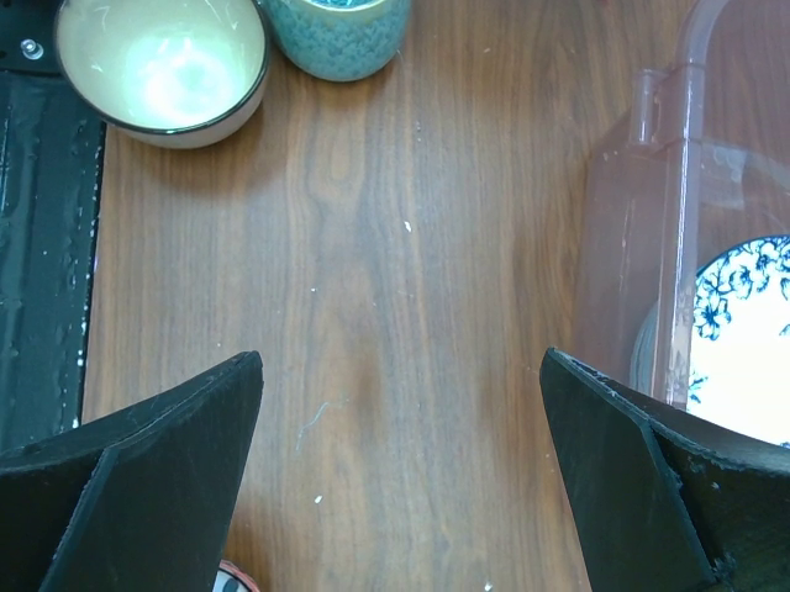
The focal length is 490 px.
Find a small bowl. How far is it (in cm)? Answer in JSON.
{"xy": [174, 70], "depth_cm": 35.6}
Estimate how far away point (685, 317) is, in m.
0.229
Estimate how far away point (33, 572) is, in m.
0.062
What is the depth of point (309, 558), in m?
0.338
